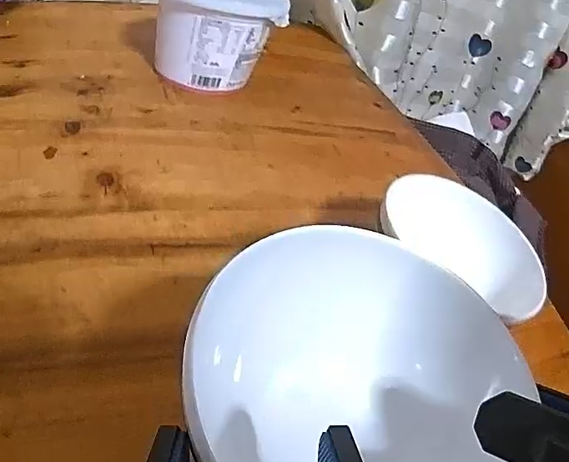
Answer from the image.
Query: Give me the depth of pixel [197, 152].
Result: I'd estimate 0.366 m.
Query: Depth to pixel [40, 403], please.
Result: The camera is 0.197 m from pixel [40, 403].
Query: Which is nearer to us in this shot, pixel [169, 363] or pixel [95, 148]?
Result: Pixel [169, 363] is closer.
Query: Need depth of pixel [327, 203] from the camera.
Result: The depth is 0.368 m.
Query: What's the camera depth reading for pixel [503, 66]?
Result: About 0.880 m.
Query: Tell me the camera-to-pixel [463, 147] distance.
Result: Pixel [463, 147] sits about 0.813 m away.
